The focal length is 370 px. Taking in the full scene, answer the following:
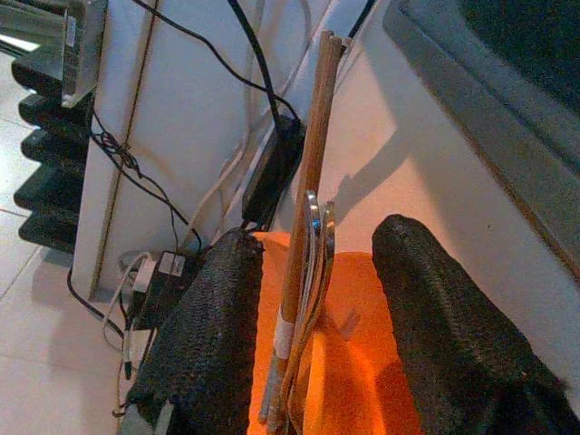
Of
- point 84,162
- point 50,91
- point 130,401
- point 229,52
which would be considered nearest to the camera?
point 130,401

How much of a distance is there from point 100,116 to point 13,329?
424 mm

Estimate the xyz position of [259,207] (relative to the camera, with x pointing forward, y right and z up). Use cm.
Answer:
(44.9, -4.3, 1.3)

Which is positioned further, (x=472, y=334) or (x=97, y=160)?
(x=97, y=160)

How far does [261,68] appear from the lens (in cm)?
34.2

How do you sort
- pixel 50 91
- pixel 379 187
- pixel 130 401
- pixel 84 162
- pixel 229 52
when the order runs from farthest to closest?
1. pixel 84 162
2. pixel 50 91
3. pixel 229 52
4. pixel 379 187
5. pixel 130 401

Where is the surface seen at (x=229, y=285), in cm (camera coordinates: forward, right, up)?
(7.4, -1.3, -1.3)

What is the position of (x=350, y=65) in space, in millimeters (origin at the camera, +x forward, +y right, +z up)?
(360, 54, 150)

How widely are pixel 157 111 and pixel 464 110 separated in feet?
1.13

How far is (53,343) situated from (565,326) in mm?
711

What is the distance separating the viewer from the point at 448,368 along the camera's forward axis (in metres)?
0.07

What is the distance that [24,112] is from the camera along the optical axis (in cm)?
48.2

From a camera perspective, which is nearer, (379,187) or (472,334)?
(472,334)

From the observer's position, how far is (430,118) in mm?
211

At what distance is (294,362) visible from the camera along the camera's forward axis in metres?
0.13

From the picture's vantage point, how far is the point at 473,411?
0.06 meters

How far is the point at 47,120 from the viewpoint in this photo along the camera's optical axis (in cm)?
49.1

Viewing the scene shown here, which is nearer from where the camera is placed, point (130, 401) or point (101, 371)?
point (130, 401)

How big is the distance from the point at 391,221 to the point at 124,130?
418 millimetres

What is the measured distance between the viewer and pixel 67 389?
0.57 metres

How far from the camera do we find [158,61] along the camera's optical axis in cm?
38.1

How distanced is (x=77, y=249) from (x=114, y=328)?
0.15 meters

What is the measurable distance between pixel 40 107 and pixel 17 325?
368mm
